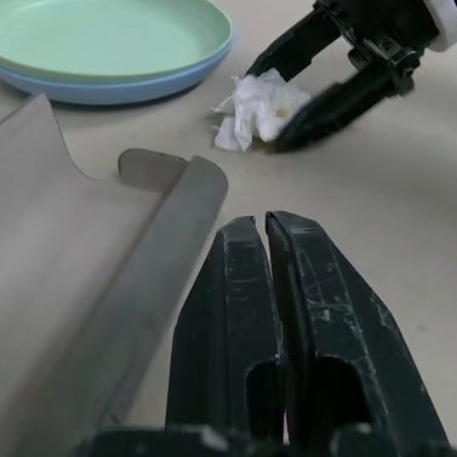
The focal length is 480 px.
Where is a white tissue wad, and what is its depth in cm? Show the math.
Location: (263, 103)
Endpoints: (233, 94), (278, 134)
Span in pixels = sqrt((278 - 233)^2 + (134 - 94)^2) = 60 px
Real span ≈ 3.5 cm
Distance from the camera = focal length * real span / span in pixels = 480 * 3.5 / 60 = 28.0 cm
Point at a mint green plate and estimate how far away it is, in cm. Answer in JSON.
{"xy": [58, 29], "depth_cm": 36.4}
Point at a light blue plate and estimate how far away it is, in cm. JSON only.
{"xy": [96, 93], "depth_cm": 28.7}
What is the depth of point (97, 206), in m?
0.227
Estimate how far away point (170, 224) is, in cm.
19.0
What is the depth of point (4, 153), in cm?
20.2
